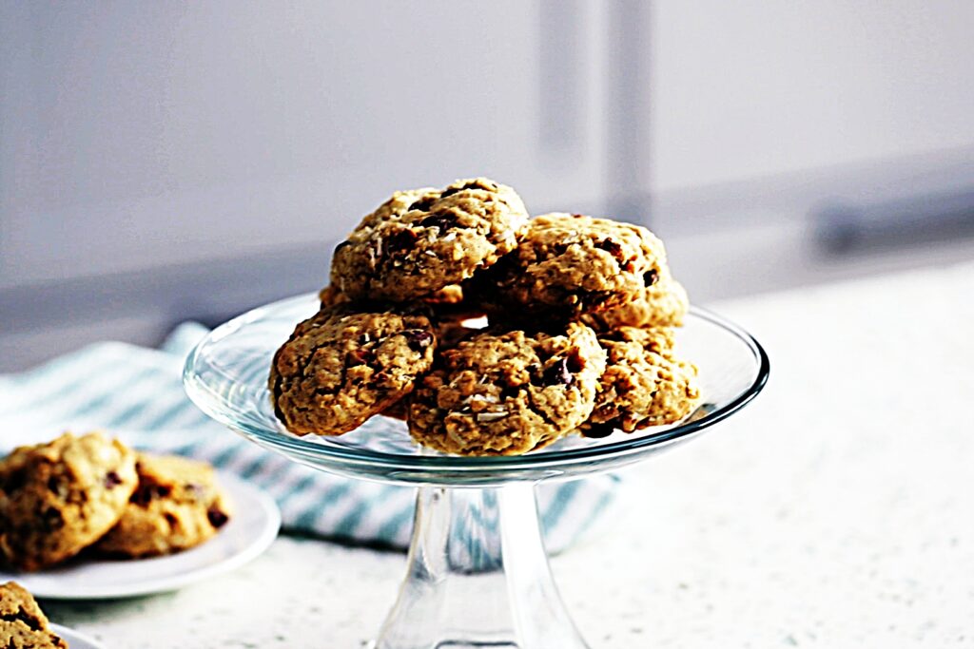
the cookie seen at <508, 391> depth (from camera) (centimetres) ... 74.4
the stack of cookies seen at <489, 327> depth (from camera) (centimetres) ... 78.7
the surface at <134, 536> depth (from camera) (centimetres) ... 93.6
the surface at <486, 515> depth (from camera) (centimetres) ... 81.7
